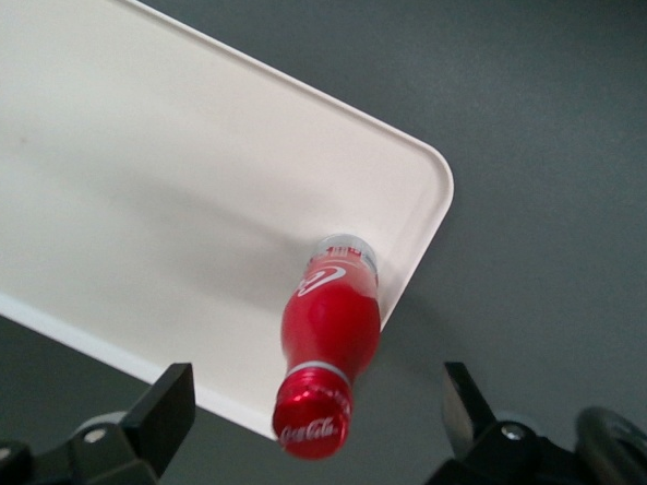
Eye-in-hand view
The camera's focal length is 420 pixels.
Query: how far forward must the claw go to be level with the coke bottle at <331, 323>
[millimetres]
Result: Roughly 37 mm ahead of the tips.
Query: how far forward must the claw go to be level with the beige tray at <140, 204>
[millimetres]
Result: Roughly 167 mm ahead of the tips.
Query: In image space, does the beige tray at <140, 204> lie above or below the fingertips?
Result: In the picture, the beige tray at <140, 204> is above the fingertips.
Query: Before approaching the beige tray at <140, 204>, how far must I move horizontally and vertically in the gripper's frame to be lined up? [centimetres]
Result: You'd move 14.2 cm left and 4.8 cm up.
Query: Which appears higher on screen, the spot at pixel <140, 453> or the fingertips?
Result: The fingertips are higher in the photo.
